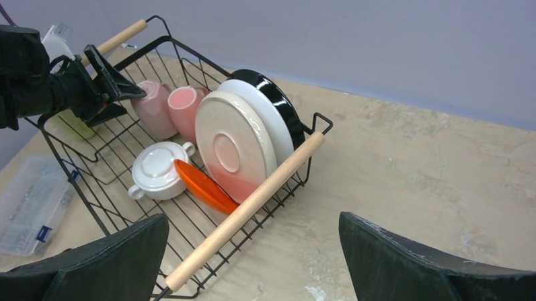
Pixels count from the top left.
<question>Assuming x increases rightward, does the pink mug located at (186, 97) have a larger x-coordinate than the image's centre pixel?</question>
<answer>no</answer>
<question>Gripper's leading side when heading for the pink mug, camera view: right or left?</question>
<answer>left</answer>
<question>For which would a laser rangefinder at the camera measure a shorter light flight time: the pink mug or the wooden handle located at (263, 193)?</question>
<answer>the wooden handle</answer>
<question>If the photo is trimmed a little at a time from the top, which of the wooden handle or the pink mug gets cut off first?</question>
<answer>the pink mug</answer>
